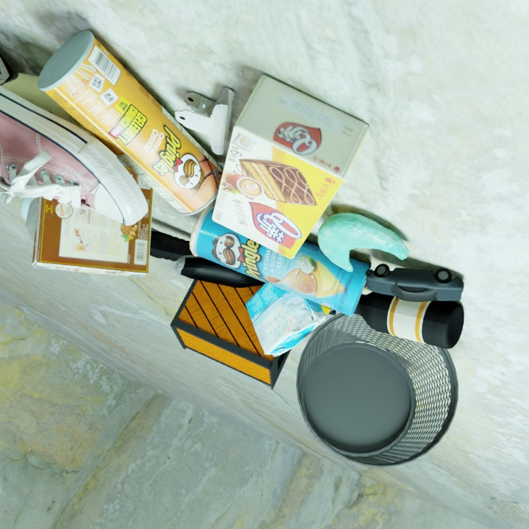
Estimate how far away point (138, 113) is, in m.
0.69
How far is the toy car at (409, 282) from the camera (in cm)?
78.9
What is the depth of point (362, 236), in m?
0.75
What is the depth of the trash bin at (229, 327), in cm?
110.9
